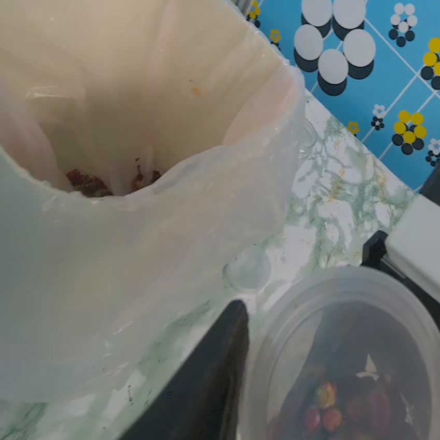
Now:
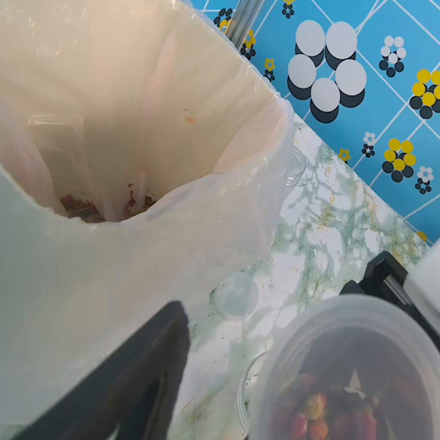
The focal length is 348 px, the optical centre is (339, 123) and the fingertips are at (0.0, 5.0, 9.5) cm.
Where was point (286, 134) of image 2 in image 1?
[297, 103]
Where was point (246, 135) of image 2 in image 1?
[256, 105]
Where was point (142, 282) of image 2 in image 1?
[152, 258]
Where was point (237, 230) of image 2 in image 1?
[249, 203]
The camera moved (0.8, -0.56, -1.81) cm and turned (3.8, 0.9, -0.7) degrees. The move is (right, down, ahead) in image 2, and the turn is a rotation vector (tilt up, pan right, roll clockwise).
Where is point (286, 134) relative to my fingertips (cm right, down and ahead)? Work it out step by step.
In image 1: (297, 103)
Lens distortion: small
With the camera's turn undone = (297, 103) rotated by (-3.8, -0.9, 0.7) degrees = (292, 126)
Parallax in y = 126 − 134 = -8 px, too small to triangulate
Depth by eye ≈ 30.8 cm
Right of the camera = (x − centre x) × depth / focal length = (286 − 339) × 30.8 / 348 = -4.7 cm
Down from the camera = (y − centre y) × depth / focal length = (134 − 123) × 30.8 / 348 = 1.0 cm
From the fingertips = (right, down, depth) − fingertips = (-4.7, 1.0, 30.8) − (0.0, 5.0, 9.5) = (-4.7, -4.0, 21.3) cm
Would the fingertips close on that exact spot? no
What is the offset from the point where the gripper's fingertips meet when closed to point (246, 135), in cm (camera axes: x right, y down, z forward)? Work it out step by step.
In image 1: (256, 105)
Lens distortion: small
With the camera's turn undone = (256, 105) rotated by (-3.8, -0.9, 0.7) degrees = (250, 127)
Parallax in y = 127 − 135 = -8 px, too small to triangulate
Depth by eye ≈ 31.4 cm
Right of the camera = (x − centre x) × depth / focal length = (246 − 339) × 31.4 / 348 = -8.4 cm
Down from the camera = (y − centre y) × depth / focal length = (135 − 123) × 31.4 / 348 = 1.1 cm
From the fingertips = (right, down, depth) − fingertips = (-8.4, 1.1, 31.4) − (0.0, 5.0, 9.5) = (-8.4, -3.9, 21.9) cm
Would the fingertips close on that exact spot? no
